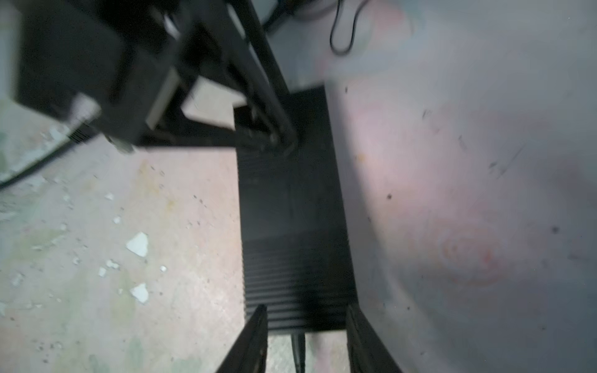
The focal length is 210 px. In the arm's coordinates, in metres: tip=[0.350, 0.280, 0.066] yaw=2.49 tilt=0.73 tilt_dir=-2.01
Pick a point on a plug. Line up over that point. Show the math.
Plug: pixel (298, 342)
Spot straight below the gripper: (308, 303)
Offset right in the picture: about -0.006 m
Offset up in the picture: about -0.020 m
Picture right, in the arm's axes = (cos(yaw), sin(yaw)) = (cos(2.49), sin(2.49)) = (-0.795, 0.606)
Picture up, in the arm's axes = (-sin(yaw), cos(yaw)) = (-0.606, -0.795)
Move = offset right * picture right + offset up * picture up = -0.006 * (-0.795, 0.606) + (-0.020) * (-0.606, -0.795) = (0.017, 0.012) m
Goal = tip + move = (0.350, 0.280) + (0.017, 0.012) = (0.367, 0.292) m
Length of the move = sqrt(0.017^2 + 0.012^2) = 0.021 m
Lined up before the move (within 0.02 m)? 0.021 >= 0.02, so no
